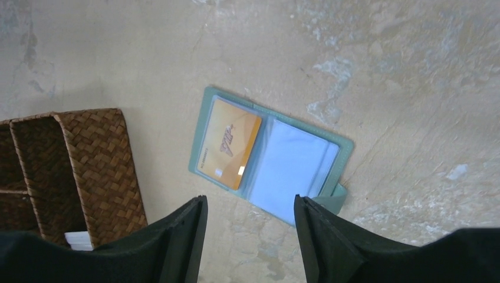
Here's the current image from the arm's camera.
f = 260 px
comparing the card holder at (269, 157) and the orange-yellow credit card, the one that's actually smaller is the orange-yellow credit card.
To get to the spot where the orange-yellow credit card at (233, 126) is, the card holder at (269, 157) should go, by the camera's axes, 1.4 in to the left, 1.2 in up and 0.1 in forward.
